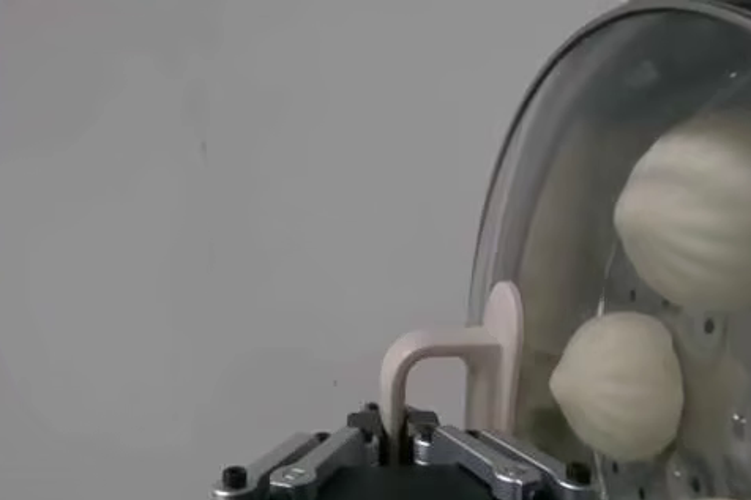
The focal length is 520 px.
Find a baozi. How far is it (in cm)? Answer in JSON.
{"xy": [724, 196], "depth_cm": 17.9}
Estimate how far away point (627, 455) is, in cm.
26.2
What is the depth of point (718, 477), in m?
0.227
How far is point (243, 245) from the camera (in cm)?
50.9
